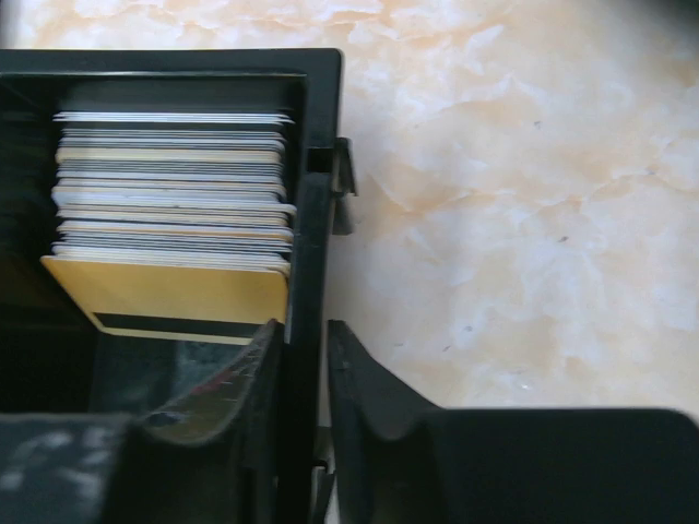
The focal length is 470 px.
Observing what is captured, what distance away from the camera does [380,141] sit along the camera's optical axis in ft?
0.700

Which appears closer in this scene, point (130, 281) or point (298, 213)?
point (298, 213)

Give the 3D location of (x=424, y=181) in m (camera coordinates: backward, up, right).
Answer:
(-0.209, 0.035, 0.032)

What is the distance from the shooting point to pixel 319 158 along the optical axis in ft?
0.439

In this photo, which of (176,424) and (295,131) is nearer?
(176,424)

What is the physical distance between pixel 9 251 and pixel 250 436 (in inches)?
5.28

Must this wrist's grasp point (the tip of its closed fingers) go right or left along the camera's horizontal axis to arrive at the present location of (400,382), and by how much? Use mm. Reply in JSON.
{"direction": "right", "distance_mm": 23}

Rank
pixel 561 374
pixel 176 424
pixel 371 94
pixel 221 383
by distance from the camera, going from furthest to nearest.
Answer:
pixel 371 94 > pixel 561 374 > pixel 221 383 > pixel 176 424

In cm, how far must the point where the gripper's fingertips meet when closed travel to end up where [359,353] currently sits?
4.0

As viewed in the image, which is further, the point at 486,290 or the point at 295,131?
the point at 486,290

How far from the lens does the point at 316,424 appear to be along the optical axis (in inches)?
4.73

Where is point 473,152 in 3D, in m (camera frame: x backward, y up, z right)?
(-0.210, 0.048, 0.054)

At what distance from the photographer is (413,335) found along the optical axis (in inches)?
7.82

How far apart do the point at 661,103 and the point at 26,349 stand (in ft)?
0.891

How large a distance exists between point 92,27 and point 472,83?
19.1 centimetres

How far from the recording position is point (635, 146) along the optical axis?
0.206 metres

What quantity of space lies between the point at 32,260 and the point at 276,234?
90 mm

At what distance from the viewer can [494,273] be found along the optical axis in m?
0.201

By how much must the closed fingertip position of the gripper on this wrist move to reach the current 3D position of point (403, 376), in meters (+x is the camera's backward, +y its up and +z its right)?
(-0.048, -0.026, 0.035)

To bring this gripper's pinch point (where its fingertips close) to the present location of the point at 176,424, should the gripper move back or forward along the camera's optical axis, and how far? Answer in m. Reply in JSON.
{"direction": "back", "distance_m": 0.079}

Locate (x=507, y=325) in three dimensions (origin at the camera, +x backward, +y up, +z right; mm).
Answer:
(-197, -26, 64)

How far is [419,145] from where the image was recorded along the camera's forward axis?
212 mm

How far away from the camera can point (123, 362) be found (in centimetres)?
19.7

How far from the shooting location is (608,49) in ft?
0.702

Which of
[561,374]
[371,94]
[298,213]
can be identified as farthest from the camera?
[371,94]

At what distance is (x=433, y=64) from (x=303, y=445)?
0.578ft

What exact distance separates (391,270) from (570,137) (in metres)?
0.096
